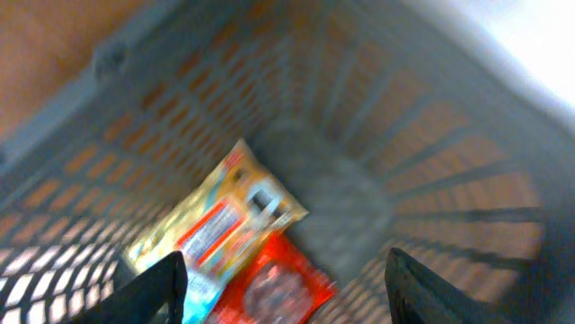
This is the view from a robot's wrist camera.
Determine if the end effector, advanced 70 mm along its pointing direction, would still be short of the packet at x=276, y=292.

Yes

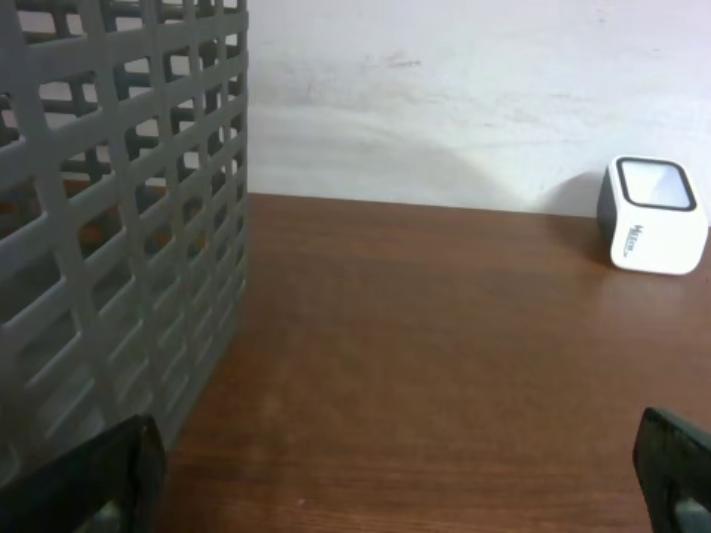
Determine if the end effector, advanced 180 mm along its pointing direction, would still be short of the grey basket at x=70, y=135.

No

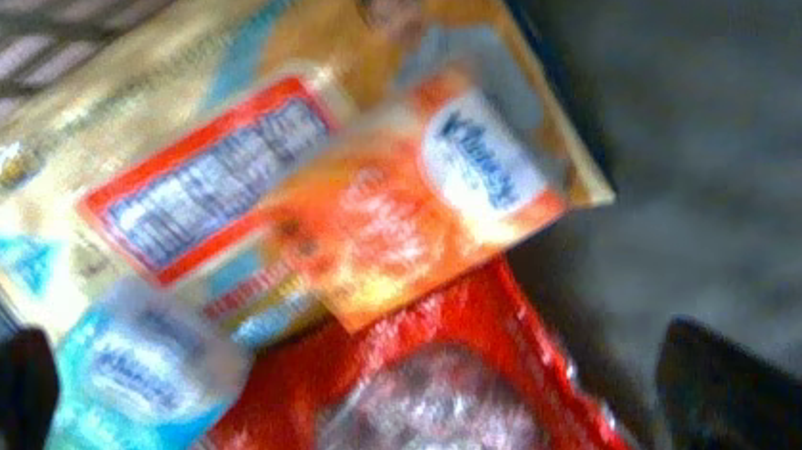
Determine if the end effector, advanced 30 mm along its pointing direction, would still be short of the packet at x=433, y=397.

Yes

